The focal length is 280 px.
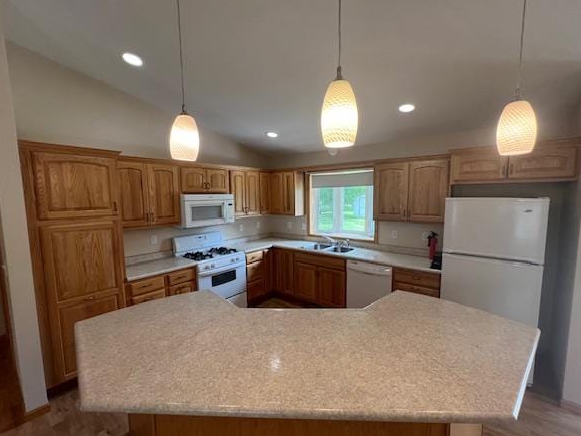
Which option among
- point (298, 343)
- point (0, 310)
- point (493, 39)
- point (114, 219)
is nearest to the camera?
point (298, 343)

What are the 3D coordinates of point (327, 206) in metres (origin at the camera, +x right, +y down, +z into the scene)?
(0.61, -0.18, 4.49)

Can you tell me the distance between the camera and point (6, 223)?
1.98m

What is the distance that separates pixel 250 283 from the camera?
3.99m

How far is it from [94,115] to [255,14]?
7.29 ft

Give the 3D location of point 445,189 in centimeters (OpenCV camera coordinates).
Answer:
(167, -30, 289)

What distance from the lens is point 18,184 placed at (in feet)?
6.56

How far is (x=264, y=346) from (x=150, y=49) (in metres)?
2.46

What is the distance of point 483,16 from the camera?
155cm

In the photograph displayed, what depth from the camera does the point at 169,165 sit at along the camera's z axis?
3.33 metres

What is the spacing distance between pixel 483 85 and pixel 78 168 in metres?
3.39

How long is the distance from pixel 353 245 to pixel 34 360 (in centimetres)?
353

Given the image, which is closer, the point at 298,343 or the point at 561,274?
the point at 298,343

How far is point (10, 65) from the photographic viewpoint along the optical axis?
2.54 meters

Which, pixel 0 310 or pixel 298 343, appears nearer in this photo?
pixel 298 343

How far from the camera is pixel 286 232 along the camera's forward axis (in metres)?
4.92

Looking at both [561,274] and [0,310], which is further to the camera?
[0,310]

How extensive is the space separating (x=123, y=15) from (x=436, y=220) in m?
3.27

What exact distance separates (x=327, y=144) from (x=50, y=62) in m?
3.09

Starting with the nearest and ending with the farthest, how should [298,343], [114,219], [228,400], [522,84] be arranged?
[228,400] → [298,343] → [522,84] → [114,219]

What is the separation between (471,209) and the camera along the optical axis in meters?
2.42

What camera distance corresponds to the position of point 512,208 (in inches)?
87.3

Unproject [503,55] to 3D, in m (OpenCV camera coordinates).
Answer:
(1.44, -1.09, 1.82)
